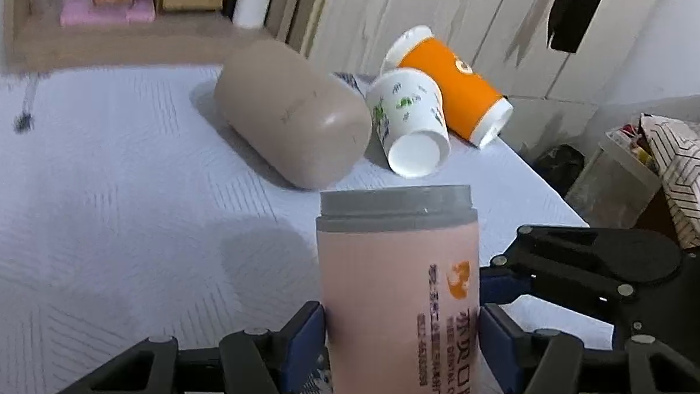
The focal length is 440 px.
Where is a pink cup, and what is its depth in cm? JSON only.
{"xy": [398, 310], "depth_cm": 12.7}
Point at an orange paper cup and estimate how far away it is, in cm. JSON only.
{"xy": [454, 87], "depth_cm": 43.7}
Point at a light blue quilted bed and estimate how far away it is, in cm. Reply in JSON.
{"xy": [69, 211], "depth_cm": 21.1}
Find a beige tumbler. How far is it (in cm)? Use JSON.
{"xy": [292, 119], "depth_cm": 26.8}
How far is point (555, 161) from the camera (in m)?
1.366
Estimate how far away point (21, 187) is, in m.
0.204
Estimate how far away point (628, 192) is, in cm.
106.6
